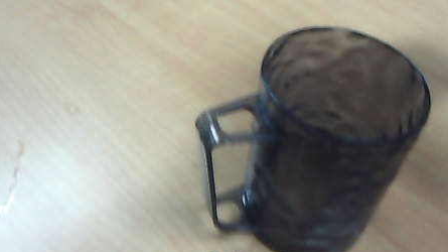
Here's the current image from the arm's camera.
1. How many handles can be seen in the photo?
There is one handle.
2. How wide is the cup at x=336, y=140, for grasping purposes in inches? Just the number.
3.1
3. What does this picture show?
A dark, see-through mug with a handle stands on a light wood-grain surface.
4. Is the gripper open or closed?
The gripper can't be seen in this photo, so there's no telling whether it is open or closed.
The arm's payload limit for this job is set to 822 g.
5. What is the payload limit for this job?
822 g
